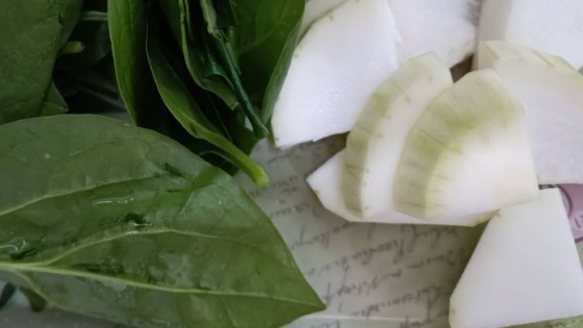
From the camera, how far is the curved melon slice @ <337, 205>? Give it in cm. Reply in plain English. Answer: Seen from the camera, the curved melon slice @ <337, 205> lies at a depth of 36.9 cm.
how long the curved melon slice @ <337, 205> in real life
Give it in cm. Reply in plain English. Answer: Tip to tip, the curved melon slice @ <337, 205> measures about 6.3 cm.
